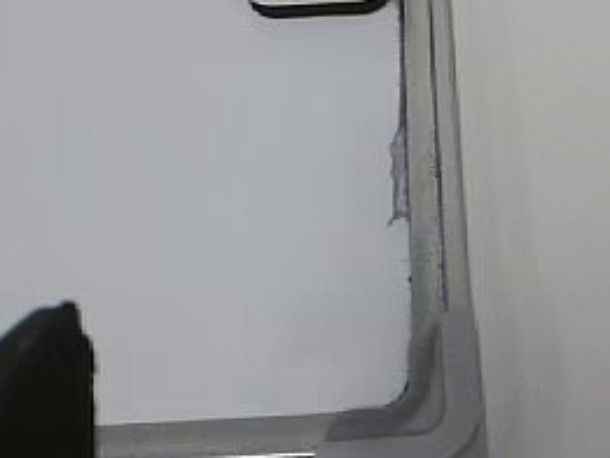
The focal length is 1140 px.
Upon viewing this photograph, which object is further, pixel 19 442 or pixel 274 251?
pixel 274 251

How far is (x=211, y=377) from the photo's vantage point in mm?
351

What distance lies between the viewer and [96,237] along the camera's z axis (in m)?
0.384

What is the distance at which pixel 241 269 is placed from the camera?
36.9cm

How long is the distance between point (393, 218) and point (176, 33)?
0.118 metres

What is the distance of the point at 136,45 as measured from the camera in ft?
1.402

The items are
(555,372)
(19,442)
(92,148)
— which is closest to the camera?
(19,442)

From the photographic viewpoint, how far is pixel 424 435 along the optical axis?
32.2 centimetres

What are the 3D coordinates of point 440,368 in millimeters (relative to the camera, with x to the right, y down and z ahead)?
(39, 40, 333)

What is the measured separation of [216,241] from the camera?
0.376 metres

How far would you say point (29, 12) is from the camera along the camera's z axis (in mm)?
444

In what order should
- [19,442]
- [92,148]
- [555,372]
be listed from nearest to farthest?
[19,442]
[555,372]
[92,148]

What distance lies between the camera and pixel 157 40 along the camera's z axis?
0.427 m

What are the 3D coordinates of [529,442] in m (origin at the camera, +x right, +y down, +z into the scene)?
(0.065, 0.061, 0.332)

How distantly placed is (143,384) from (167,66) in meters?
0.124

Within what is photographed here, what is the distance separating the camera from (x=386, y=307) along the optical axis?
354mm

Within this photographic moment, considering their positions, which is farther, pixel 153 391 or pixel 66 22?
pixel 66 22

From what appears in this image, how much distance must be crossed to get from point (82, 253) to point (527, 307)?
0.473ft

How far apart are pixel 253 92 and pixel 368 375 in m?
0.118

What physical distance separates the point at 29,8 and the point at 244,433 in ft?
0.660

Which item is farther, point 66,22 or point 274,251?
point 66,22

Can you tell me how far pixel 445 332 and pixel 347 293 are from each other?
1.48 inches

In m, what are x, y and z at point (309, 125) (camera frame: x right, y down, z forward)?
(0.002, -0.036, 0.395)
